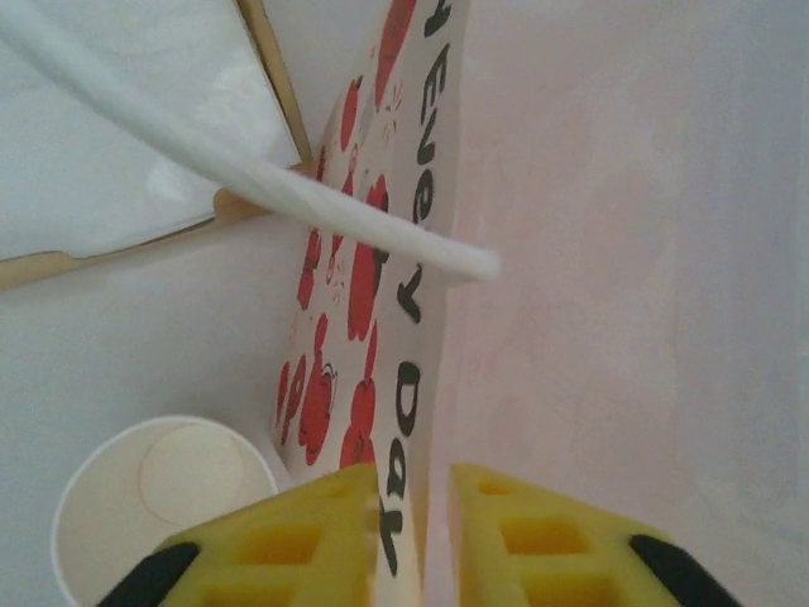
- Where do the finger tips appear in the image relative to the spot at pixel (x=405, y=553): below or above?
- In the image, the finger tips are above the spot at pixel (x=405, y=553).
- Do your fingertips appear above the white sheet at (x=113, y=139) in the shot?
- No.
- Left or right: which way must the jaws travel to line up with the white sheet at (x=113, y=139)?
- My answer: left.
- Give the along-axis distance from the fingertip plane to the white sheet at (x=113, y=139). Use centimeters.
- 23.9 centimetres more.
